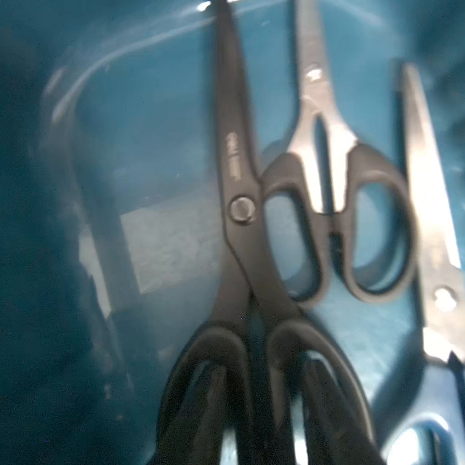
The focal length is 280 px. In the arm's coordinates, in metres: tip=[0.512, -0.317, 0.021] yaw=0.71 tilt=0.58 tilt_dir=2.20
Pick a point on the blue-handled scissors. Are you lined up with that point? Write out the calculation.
Blue-handled scissors: at (434, 412)
Where the gripper would land: (260, 374)
Offset right in the image ≈ 0.060 m
Offset up in the image ≈ -0.012 m
Image right, in the arm's axes = (cos(yaw), sin(yaw)) = (cos(0.71), sin(0.71)) = (0.758, 0.652)
Image up, in the arm's axes = (-sin(yaw), cos(yaw)) = (-0.652, 0.758)
Move = offset right · image right + offset up · image up = 0.060 · (0.758, 0.652) + (-0.012) · (-0.652, 0.758) = (0.053, 0.030) m
Goal = tip + move = (0.512, -0.317) + (0.053, 0.030) = (0.565, -0.287) m
Distance to move = √(0.053² + 0.030²) = 0.061 m
Lined up (within 0.02 m)? 0.061 ≥ 0.02, so no
